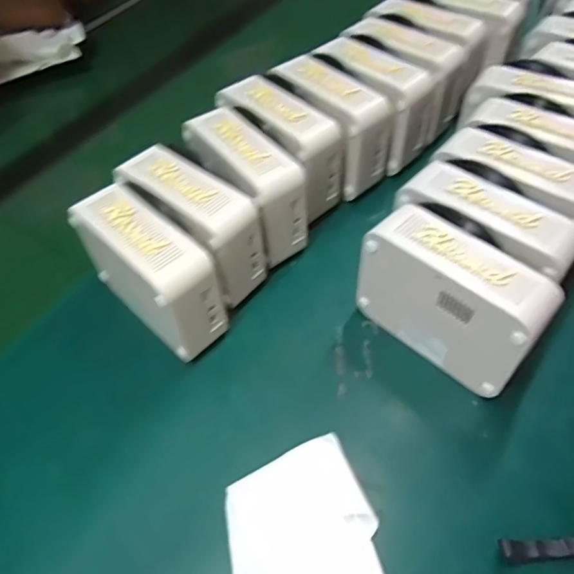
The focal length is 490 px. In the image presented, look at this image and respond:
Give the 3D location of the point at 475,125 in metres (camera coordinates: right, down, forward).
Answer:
(0.155, -0.132, 0.403)

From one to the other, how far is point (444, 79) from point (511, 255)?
0.754 feet

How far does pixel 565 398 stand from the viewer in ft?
1.149

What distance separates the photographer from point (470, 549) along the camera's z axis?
305mm

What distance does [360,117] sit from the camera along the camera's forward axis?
42.3 cm

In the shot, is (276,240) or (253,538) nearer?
(253,538)

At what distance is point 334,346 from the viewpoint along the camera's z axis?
0.396 metres

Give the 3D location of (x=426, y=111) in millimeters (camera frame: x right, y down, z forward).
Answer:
(137, -171, 480)

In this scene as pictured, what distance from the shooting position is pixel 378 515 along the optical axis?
1.045 ft

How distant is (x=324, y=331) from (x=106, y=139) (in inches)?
15.50

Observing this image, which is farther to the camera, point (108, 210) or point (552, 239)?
point (108, 210)

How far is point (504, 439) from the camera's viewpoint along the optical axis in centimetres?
34.1

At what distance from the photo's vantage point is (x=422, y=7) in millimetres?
525

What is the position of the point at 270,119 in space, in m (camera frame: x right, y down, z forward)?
(-0.014, -0.143, 0.417)

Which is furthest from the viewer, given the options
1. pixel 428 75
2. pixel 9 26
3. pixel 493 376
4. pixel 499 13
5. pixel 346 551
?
pixel 9 26

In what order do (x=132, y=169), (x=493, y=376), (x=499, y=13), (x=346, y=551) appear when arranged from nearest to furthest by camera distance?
(x=346, y=551), (x=493, y=376), (x=132, y=169), (x=499, y=13)

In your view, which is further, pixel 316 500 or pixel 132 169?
pixel 132 169

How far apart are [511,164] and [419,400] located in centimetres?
18.8

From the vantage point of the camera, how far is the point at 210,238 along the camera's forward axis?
354mm

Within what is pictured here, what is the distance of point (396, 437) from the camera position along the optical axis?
0.350m

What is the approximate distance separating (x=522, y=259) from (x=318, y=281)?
0.557ft

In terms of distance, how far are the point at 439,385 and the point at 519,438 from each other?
0.063m

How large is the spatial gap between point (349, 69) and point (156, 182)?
8.57 inches
